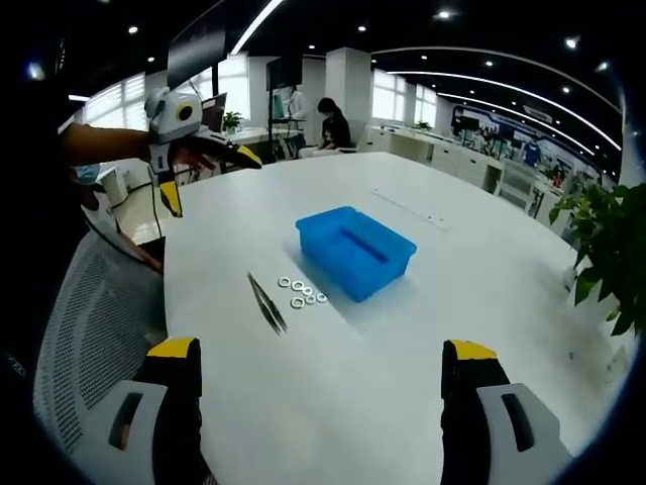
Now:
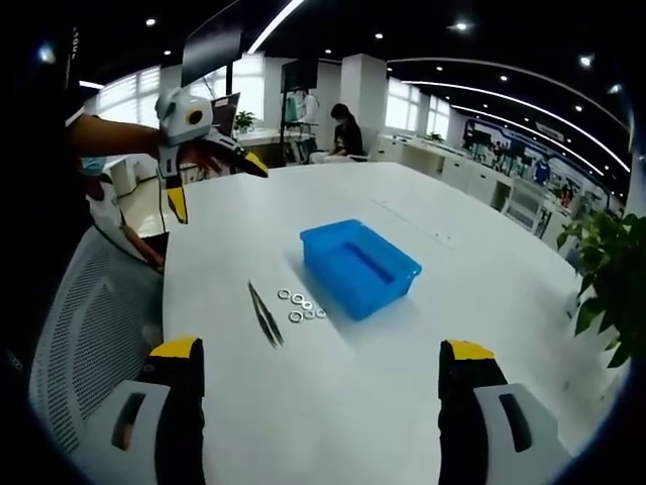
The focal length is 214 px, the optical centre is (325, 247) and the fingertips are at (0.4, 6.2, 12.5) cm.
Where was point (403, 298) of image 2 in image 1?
[400, 278]
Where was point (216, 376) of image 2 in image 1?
[221, 368]
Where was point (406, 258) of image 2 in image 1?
[401, 239]
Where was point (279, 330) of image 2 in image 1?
[282, 317]
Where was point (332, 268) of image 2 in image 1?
[329, 254]
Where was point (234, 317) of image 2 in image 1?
[236, 308]
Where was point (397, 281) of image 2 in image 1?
[393, 262]
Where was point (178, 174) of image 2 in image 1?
[170, 170]
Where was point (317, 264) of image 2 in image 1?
[314, 251]
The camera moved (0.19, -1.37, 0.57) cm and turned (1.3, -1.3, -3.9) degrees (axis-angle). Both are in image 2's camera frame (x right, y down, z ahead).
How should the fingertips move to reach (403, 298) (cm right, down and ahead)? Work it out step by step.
In image 1: (400, 278)
Lens distortion: small
Without the rotation = (400, 278) rotated by (-1.3, 1.3, 3.9) degrees = (403, 289)
Parallax in y = 289 - 298 = -9 px, too small to triangulate
Depth ≈ 31.4 cm
Right of the camera ≈ 12.2 cm
Down from the camera ≈ 8.1 cm
From the fingertips = (right, down, depth) - fingertips = (12.2, 8.1, 31.4) - (0.4, 6.2, 12.5) = (11.8, 1.9, 18.9) cm
If I closed now, would that point be between the fingertips? no
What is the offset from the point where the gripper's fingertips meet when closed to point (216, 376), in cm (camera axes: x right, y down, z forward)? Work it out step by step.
In image 1: (221, 368)
Lens distortion: too large to triangulate
Depth ≈ 18.7 cm
Right of the camera ≈ -12.3 cm
Down from the camera ≈ 14.6 cm
From the fingertips = (right, down, depth) - fingertips = (-12.3, 14.6, 18.7) - (0.4, 6.2, 12.5) = (-12.7, 8.4, 6.2) cm
If I closed now, would that point be between the fingertips? no
